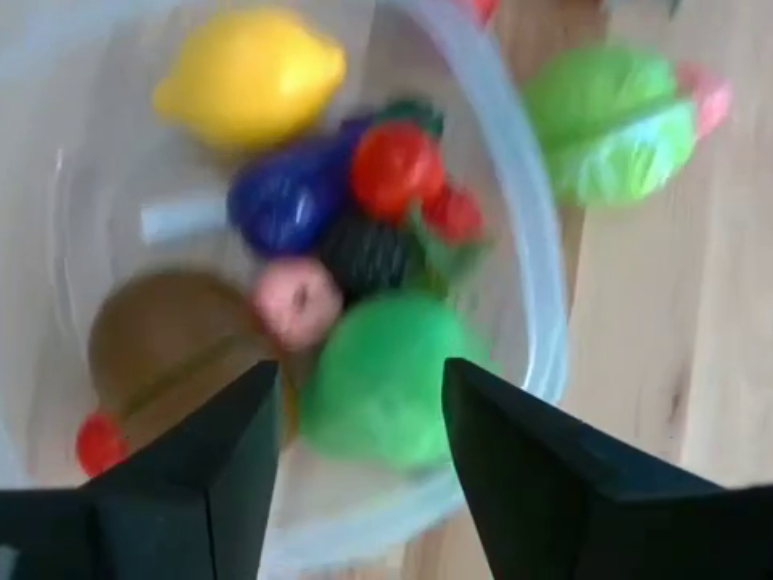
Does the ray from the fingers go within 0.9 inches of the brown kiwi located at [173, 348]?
no
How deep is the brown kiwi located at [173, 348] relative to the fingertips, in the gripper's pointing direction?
about 0.026 metres
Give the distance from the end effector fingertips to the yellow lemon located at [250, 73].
about 0.097 metres
